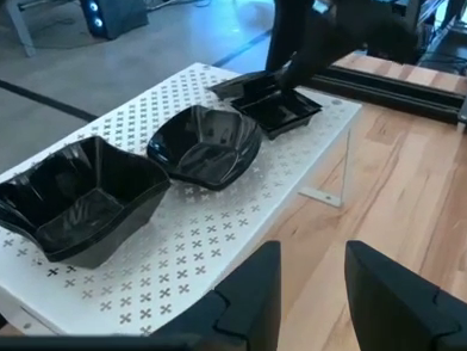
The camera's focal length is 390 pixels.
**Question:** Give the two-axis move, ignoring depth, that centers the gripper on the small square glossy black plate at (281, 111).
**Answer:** left 0.4 inches and up 0.2 inches

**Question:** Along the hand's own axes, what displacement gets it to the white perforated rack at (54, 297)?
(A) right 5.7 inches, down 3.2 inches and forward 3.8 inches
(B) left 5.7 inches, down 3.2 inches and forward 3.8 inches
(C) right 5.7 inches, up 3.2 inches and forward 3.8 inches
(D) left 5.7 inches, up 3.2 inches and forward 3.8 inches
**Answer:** B

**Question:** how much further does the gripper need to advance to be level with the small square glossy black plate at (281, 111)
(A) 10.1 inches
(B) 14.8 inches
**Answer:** A

